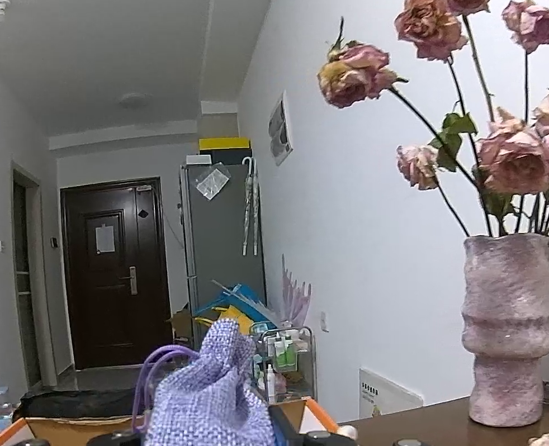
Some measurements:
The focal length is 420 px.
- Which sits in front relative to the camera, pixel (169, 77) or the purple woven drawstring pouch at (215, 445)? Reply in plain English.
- Between pixel (169, 77) and the purple woven drawstring pouch at (215, 445), the one closer to the camera is the purple woven drawstring pouch at (215, 445).
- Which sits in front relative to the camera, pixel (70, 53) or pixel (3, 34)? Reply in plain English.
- Between pixel (70, 53) and pixel (3, 34), the one closer to the camera is pixel (3, 34).
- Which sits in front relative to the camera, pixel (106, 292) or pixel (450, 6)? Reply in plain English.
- Between pixel (106, 292) and pixel (450, 6), the one closer to the camera is pixel (450, 6).
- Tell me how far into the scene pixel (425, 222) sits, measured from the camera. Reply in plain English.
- The depth at pixel (425, 222) is 105 centimetres.
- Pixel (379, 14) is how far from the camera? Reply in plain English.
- The depth at pixel (379, 14) is 114 centimetres.
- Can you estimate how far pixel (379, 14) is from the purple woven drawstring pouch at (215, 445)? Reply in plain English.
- The 3D distance between the purple woven drawstring pouch at (215, 445) and pixel (379, 14) comes to 131 centimetres.
